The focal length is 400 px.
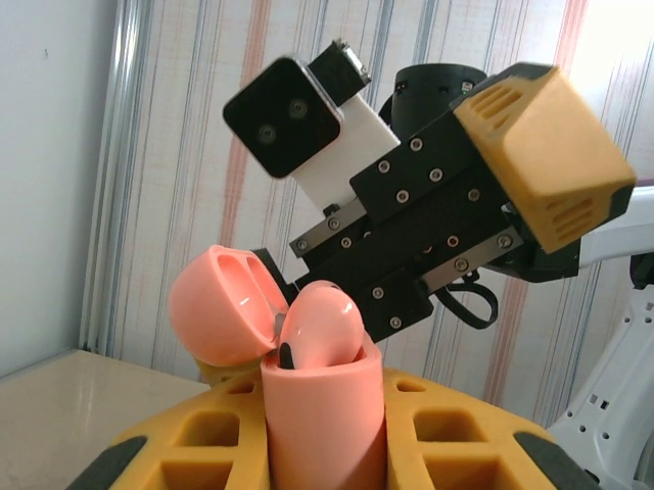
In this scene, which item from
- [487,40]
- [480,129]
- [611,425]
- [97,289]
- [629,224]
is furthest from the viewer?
[97,289]

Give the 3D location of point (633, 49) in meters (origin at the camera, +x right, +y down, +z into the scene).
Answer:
(0.489, -0.304, 0.622)

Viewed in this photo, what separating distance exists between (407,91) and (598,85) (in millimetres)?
580

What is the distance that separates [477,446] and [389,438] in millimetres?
13

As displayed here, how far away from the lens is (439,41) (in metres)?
0.672

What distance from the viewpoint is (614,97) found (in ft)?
2.068

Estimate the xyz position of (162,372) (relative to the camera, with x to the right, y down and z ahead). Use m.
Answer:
(-0.321, 0.261, 0.796)

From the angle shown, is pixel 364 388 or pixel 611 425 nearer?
pixel 364 388

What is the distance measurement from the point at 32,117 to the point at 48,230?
7.97 inches

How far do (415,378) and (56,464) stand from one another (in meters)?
0.555

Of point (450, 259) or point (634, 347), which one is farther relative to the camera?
point (634, 347)

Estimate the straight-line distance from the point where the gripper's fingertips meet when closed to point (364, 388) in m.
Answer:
0.035

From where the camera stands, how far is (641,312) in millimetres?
378

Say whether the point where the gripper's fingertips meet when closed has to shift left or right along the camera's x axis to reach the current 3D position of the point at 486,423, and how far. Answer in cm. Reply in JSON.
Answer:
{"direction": "right", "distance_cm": 2.6}

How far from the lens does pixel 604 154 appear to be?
90mm

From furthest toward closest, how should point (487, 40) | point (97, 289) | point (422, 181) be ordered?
point (97, 289) → point (487, 40) → point (422, 181)

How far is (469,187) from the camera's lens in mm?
160

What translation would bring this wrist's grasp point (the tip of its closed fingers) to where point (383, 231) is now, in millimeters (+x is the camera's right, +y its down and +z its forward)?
(26, -39, 81)

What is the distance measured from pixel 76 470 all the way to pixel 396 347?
497 mm

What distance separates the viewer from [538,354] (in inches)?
26.44

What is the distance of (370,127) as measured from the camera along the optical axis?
0.600ft

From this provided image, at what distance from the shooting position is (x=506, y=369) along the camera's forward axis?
2.236ft

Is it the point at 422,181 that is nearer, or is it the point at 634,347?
the point at 422,181

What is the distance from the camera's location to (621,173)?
0.090 meters

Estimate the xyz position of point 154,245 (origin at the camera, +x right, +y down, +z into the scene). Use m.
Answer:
(-0.332, 0.006, 0.785)

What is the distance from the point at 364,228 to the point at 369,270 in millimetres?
21

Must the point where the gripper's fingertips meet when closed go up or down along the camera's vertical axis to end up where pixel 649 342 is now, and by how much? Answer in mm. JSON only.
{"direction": "down", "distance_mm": 58}
